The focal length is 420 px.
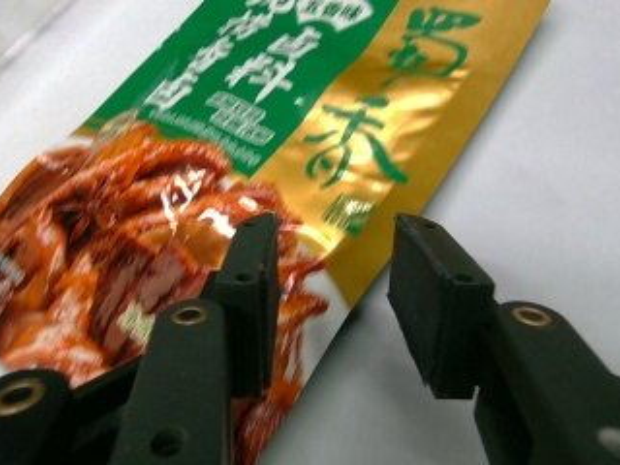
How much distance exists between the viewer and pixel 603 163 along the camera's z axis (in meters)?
0.141

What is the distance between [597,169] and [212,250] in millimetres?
130

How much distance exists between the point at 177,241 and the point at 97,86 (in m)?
0.133

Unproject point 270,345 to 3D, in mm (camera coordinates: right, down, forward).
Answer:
(-8, 22, 82)

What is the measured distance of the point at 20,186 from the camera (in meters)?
0.168

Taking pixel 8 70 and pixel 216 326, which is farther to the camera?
pixel 8 70

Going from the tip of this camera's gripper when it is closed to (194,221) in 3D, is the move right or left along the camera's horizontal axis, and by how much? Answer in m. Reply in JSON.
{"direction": "left", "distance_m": 0.045}

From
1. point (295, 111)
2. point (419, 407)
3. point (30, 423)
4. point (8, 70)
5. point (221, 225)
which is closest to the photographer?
point (30, 423)

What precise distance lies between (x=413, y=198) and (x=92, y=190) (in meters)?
0.118

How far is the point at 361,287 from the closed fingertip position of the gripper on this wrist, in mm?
24

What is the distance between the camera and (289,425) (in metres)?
0.119

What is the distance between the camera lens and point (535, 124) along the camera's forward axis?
0.154 m

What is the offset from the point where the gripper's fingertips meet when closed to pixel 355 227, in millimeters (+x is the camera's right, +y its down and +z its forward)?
(9, -10, 26)

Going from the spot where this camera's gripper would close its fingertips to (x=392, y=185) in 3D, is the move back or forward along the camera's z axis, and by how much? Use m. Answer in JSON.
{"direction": "forward", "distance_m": 0.031}

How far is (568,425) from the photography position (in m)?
0.050

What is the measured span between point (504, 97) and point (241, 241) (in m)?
0.127

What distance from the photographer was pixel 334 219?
5.48 inches

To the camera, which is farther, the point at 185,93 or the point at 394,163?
the point at 185,93

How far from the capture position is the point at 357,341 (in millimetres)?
127

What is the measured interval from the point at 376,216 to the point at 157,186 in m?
0.079

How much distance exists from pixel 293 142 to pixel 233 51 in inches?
2.66

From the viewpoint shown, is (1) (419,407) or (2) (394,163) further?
(2) (394,163)

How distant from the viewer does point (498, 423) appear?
69 mm

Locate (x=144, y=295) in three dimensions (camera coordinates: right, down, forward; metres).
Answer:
(-0.053, 0.020, 0.134)

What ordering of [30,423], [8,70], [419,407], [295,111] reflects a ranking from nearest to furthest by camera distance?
[30,423] → [419,407] → [295,111] → [8,70]

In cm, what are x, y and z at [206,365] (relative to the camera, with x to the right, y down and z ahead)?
(-1.5, 1.9, 5.9)

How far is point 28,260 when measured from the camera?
14.6cm
